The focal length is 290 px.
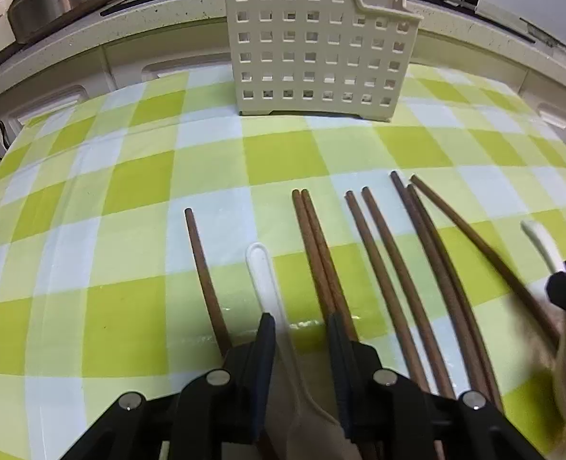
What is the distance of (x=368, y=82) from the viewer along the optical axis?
220mm

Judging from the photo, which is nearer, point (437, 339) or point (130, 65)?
point (437, 339)

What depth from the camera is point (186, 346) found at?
13.6cm

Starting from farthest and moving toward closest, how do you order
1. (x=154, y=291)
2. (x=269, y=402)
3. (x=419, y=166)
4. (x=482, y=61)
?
1. (x=482, y=61)
2. (x=419, y=166)
3. (x=154, y=291)
4. (x=269, y=402)

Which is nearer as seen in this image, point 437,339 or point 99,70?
point 437,339

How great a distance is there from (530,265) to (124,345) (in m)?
0.272

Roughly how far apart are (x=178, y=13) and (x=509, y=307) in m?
0.480

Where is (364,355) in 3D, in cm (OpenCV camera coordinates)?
(2.6, 4.1, 8.8)

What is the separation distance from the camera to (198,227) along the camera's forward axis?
7.09 inches

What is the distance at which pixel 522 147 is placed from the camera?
0.813 ft

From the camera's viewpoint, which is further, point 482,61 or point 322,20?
point 482,61

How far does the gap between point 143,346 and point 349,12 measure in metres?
0.254

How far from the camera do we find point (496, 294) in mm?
147

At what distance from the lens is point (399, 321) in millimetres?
140

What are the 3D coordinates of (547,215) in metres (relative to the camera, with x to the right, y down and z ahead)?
(0.241, -0.019, 0.188)

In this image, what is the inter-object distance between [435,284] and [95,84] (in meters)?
0.574

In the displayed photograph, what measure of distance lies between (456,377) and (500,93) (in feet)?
1.465

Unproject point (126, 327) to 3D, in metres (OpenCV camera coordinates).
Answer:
(-0.088, 0.052, 0.141)

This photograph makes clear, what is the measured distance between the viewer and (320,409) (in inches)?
4.34

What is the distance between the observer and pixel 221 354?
134mm

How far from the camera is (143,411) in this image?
0.060 metres

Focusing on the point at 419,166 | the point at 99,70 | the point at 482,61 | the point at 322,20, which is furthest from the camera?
the point at 99,70

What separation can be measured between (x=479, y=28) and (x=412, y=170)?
33.0 centimetres
